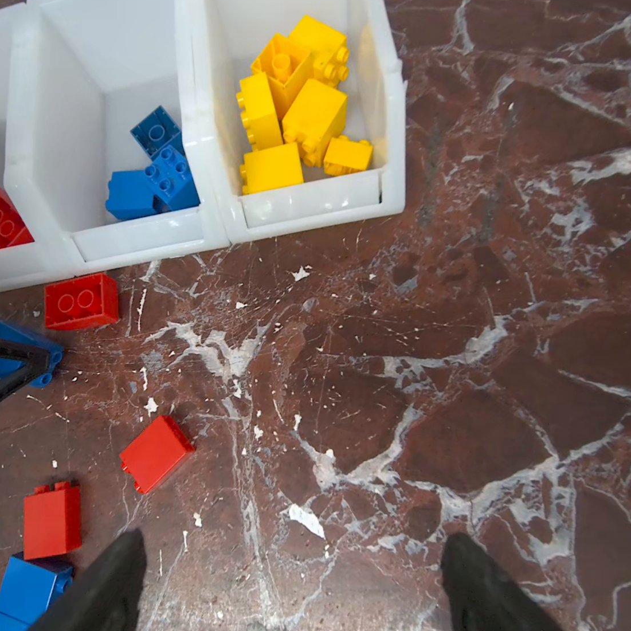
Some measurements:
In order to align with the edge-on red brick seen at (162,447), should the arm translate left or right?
left
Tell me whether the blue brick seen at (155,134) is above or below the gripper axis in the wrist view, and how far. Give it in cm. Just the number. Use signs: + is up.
+7.8
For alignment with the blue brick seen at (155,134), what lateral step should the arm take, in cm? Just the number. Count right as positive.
-10.2
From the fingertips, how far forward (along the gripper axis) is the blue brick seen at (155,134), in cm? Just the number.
27.8
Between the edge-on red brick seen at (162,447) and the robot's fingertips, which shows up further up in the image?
the edge-on red brick seen at (162,447)
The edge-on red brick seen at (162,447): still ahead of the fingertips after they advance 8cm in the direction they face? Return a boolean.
true
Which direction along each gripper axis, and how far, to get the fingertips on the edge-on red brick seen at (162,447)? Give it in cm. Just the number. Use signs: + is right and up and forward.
[-8.2, -9.6, +13.9]
